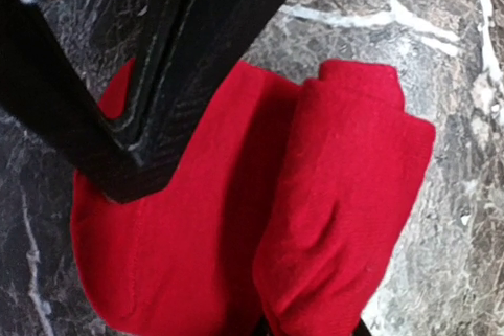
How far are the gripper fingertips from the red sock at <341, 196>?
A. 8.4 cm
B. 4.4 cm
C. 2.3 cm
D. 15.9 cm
B
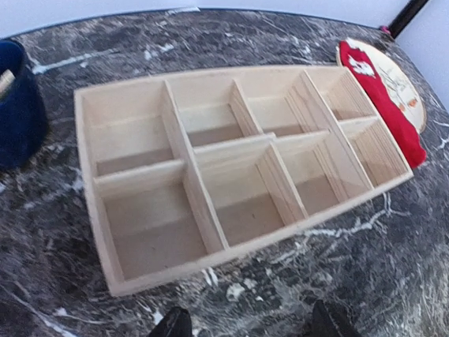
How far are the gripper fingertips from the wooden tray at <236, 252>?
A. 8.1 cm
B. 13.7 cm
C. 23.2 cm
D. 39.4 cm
A
